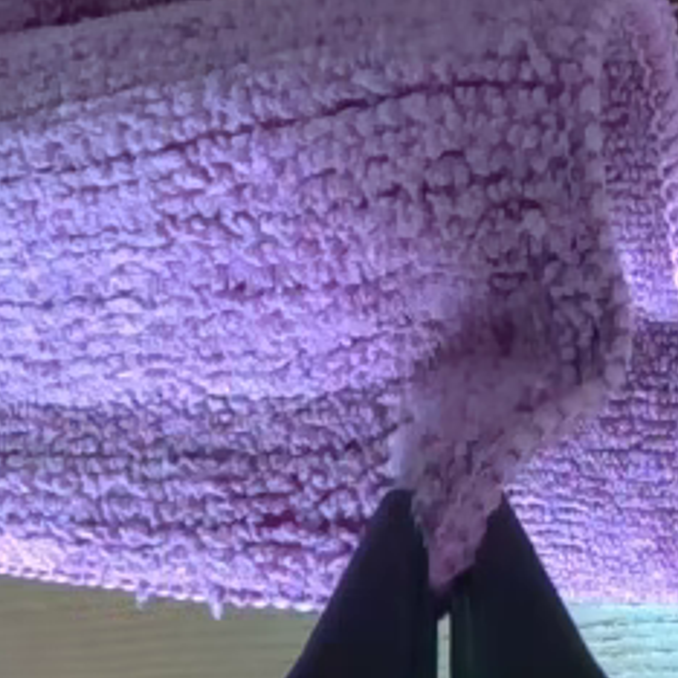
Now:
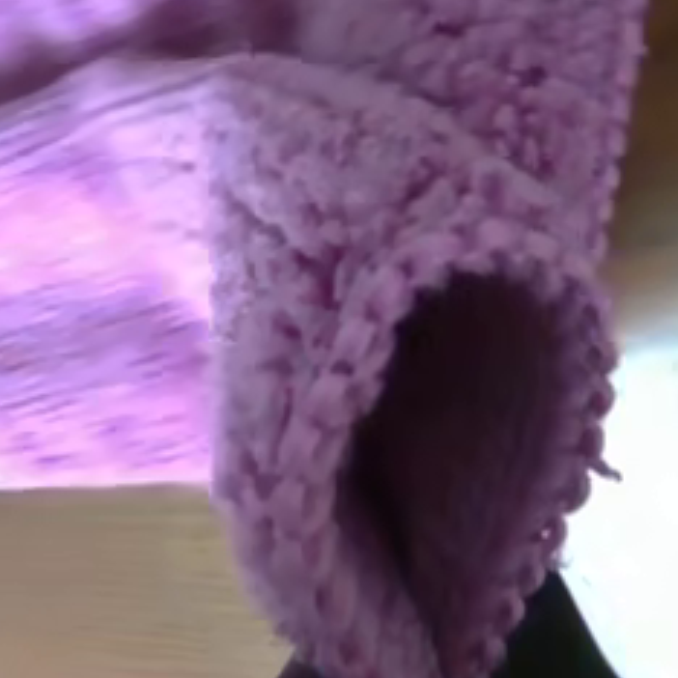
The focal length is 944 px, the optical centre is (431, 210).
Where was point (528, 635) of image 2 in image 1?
on the gripper
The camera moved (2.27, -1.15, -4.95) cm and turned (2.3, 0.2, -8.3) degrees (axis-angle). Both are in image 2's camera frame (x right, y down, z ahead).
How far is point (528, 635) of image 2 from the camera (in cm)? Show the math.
In image 1: it moves with the camera, so can't triangulate
Estimated depth ≈ 6.4 cm
